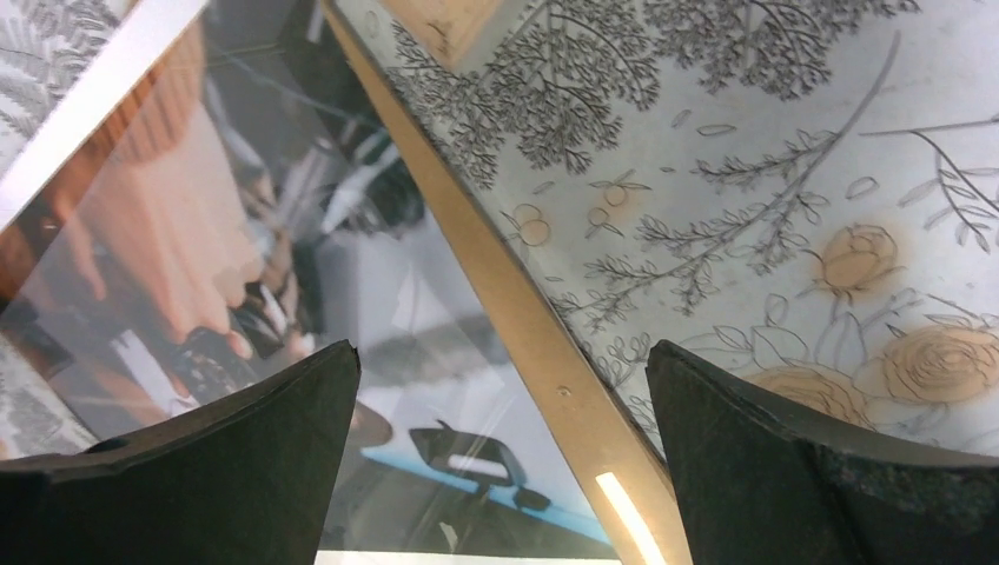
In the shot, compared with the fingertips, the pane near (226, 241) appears higher.
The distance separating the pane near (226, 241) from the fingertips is 15 cm.
